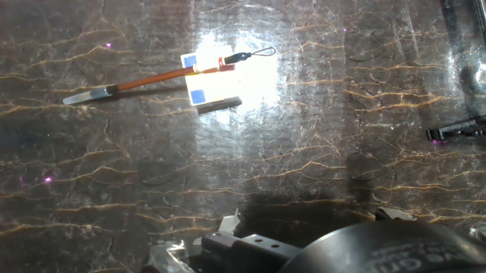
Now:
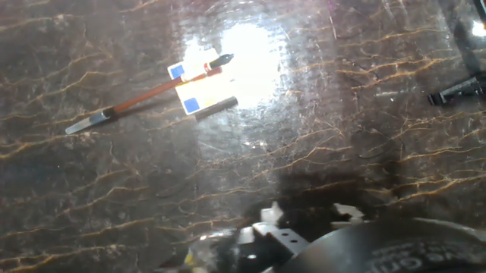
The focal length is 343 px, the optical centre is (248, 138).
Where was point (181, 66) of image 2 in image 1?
[195, 56]
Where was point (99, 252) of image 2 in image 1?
[72, 229]
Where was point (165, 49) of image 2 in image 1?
[180, 39]
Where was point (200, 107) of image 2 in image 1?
[206, 100]
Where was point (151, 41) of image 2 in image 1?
[167, 27]
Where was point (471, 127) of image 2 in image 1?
[462, 168]
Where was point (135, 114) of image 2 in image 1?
[138, 96]
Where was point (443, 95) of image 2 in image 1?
[442, 132]
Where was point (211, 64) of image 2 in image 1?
[226, 59]
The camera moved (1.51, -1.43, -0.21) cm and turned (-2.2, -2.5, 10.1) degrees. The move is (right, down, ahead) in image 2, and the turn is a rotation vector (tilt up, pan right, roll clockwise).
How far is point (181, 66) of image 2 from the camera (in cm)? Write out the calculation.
In image 1: (195, 56)
Lens distortion: small
With the camera's turn undone = (195, 56) rotated by (2.2, 2.5, -10.1) degrees = (195, 52)
Disparity in x = 195 - 181 = 14 px
Pixels from centre = 195 - 248 = -53 px
Depth = (focal length · move right - pixels from centre · move ahead) / disparity = (343 · 1.51 - (-53) · (-0.21)) / 14 = (517.93 - 11.13) / 14 = 506.8 / 14 = 36.2 cm
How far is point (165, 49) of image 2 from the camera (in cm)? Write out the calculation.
In image 1: (180, 39)
Lens distortion: small
With the camera's turn undone = (180, 39) rotated by (2.2, 2.5, -10.1) degrees = (177, 38)
Disparity in x = 177 - 165 = 12 px
Pixels from centre = 177 - 248 = -71 px
Depth = (focal length · move right - pixels from centre · move ahead) / disparity = (343 · 1.51 - (-71) · (-0.21)) / 12 = (517.93 - 14.91) / 12 = 503.02 / 12 = 41.9 cm
